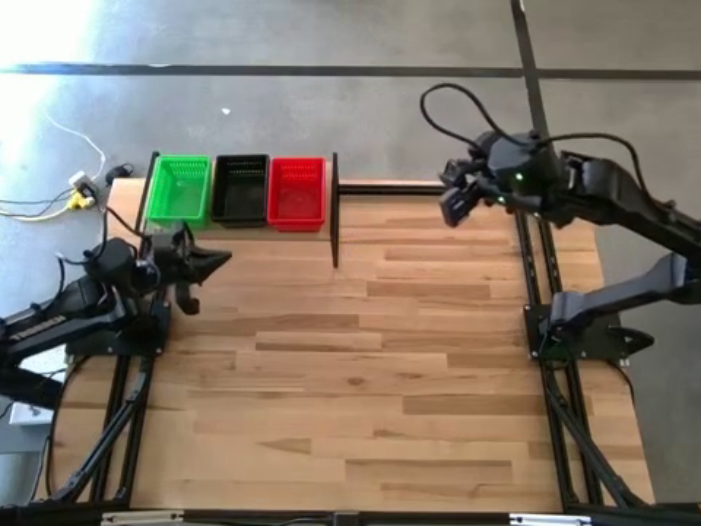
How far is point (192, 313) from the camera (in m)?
0.827
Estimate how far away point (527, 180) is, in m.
0.582
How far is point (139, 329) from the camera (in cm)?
94.5
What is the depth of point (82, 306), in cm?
80.8
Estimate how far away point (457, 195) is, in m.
0.679
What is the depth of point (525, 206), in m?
0.642
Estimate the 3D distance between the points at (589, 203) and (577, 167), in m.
0.062
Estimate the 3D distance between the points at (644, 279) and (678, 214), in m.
0.180
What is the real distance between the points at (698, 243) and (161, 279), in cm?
82.5
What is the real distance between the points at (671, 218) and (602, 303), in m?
0.260
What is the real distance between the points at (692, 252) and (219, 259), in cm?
73.4
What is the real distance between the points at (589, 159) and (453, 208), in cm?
18.3
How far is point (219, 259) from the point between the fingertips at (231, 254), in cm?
2.5
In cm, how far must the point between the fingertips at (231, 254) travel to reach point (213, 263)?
3.6
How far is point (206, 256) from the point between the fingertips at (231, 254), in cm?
4.5
